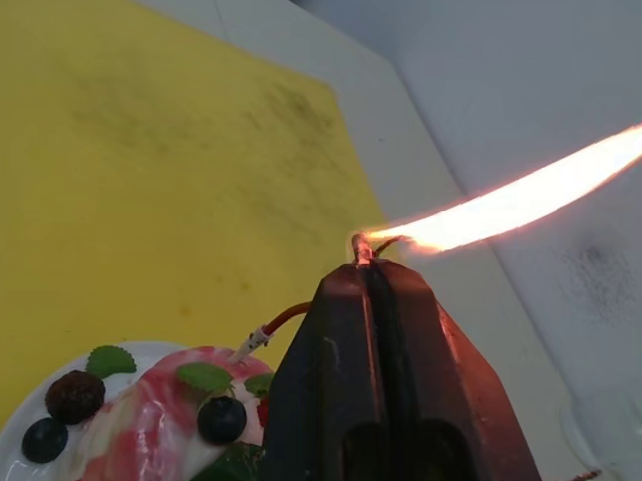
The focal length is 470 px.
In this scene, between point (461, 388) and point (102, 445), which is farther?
point (102, 445)

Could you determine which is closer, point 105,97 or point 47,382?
point 47,382

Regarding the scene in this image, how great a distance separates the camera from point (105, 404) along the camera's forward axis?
172mm

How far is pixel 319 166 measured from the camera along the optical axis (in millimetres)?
433

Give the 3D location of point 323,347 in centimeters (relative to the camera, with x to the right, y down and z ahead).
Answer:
(0.0, 1.5, 6.7)

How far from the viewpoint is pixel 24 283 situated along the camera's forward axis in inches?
8.04

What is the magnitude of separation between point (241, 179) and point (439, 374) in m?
0.300

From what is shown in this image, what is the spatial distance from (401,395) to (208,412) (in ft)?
0.325

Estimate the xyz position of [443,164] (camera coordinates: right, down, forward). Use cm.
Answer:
(18.9, -11.7, 71.4)

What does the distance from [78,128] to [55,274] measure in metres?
0.100

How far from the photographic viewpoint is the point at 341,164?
1.509 ft

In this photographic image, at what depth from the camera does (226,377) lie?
6.25 inches

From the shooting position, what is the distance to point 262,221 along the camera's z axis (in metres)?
0.336

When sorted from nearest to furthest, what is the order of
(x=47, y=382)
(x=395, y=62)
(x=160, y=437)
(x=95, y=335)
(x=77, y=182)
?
1. (x=160, y=437)
2. (x=47, y=382)
3. (x=95, y=335)
4. (x=77, y=182)
5. (x=395, y=62)

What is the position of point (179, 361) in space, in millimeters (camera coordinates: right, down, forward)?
(-48, 41, 162)

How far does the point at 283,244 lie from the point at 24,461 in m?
0.205

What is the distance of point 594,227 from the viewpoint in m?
0.572

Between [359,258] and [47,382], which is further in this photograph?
[47,382]

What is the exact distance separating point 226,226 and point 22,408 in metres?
0.162

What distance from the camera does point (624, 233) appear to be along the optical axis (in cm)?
55.0

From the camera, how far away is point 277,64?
0.529 m

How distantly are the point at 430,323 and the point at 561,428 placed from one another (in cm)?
52.6

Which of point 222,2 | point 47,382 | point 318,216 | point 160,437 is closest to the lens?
point 160,437
